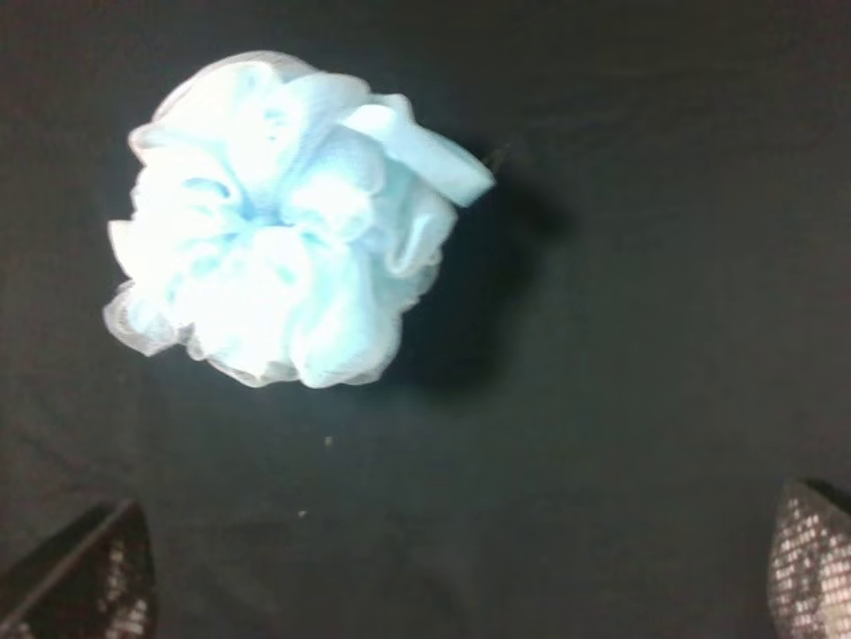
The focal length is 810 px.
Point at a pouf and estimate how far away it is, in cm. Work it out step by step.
Pixel: (286, 220)
Opposite edges: (238, 379), (339, 75)
Size in the image = sqrt((339 - 238)^2 + (379 - 75)^2) = 320 px
True size ≈ 13.8 cm
Depth = focal length * true size / size in the image = 810 * 13.8 / 320 = 34.9 cm
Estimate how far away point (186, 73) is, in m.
0.435
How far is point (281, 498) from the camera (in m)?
0.409
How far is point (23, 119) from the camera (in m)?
0.438
